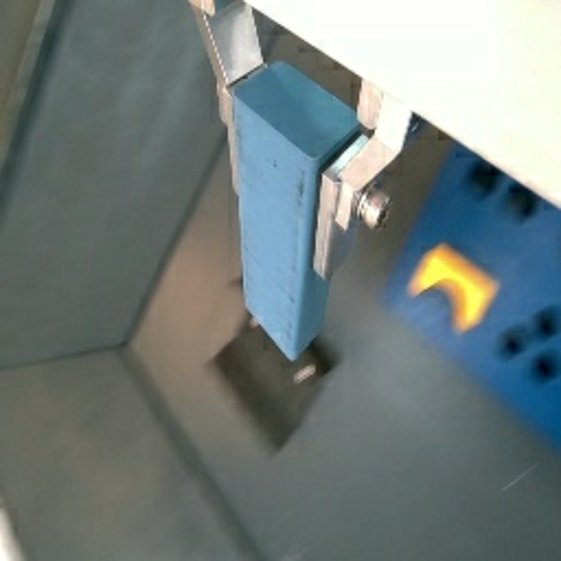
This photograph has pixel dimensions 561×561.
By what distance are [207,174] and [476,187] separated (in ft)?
1.082

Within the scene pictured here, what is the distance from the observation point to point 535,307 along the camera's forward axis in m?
0.280

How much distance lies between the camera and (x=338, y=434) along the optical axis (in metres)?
0.401

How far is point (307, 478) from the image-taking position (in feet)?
1.368

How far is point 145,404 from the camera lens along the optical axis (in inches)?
20.05

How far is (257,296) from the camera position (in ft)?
0.616

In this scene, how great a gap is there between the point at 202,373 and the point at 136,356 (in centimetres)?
12.8

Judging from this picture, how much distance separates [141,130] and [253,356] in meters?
0.264

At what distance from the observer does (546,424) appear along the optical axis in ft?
0.908

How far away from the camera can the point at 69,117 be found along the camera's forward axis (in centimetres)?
42.2

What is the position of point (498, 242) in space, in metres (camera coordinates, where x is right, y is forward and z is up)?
(0.193, 0.292, 0.025)

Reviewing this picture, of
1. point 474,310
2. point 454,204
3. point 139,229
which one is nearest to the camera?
point 474,310

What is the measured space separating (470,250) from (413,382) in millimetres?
124

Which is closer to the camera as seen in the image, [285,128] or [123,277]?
[285,128]

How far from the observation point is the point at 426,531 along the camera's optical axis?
1.181ft

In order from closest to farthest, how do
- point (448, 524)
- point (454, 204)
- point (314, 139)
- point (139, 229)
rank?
point (314, 139) < point (454, 204) < point (448, 524) < point (139, 229)

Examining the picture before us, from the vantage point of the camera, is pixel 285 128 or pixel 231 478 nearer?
pixel 285 128

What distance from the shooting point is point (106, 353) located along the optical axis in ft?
1.766

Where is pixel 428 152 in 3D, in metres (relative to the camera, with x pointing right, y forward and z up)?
(0.164, 0.362, 0.102)

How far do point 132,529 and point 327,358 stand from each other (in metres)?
0.304

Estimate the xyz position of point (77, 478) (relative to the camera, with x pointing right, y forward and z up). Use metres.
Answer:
(-0.265, 0.456, -0.201)

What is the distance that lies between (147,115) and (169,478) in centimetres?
36.7

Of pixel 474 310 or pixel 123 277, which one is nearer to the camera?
pixel 474 310
